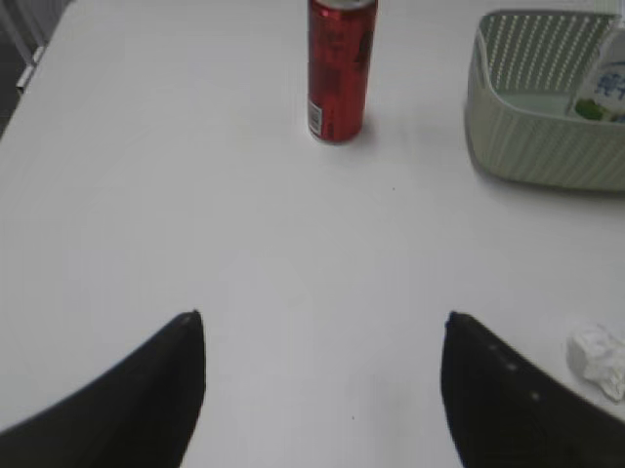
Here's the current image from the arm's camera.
Which lies at the greater depth: the milk seen at (603, 88) or the surface at (247, 22)? -> The surface at (247, 22)
Which lies at the greater depth: the surface at (351, 114) or the surface at (534, 377)? -> The surface at (351, 114)
Which lies at the greater depth: the surface at (255, 220) or the surface at (403, 382)? -> The surface at (255, 220)
Which lies at the greater depth: the surface at (43, 82) or the surface at (170, 306)? -> The surface at (43, 82)
For the log: distance between the surface at (403, 382) and the surface at (255, 220) in inches? -> 7.3 inches
how far the milk seen at (603, 88) from the surface at (351, 114)
Answer in inches. -> 9.2 inches
